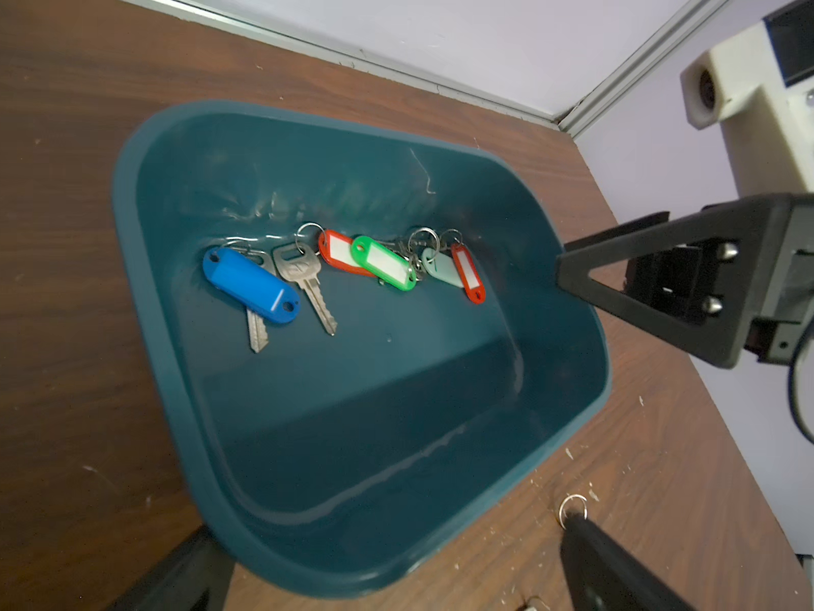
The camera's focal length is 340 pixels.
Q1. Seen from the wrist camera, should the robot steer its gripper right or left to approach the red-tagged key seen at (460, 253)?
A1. right

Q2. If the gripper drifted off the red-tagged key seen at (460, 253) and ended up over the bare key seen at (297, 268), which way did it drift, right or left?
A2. left

